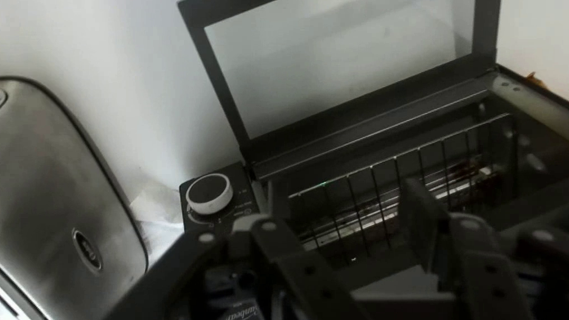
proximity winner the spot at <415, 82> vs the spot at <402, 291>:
The spot at <402, 291>.
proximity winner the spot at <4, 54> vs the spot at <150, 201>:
The spot at <4, 54>.
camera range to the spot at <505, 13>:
413mm.
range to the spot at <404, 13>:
392mm.
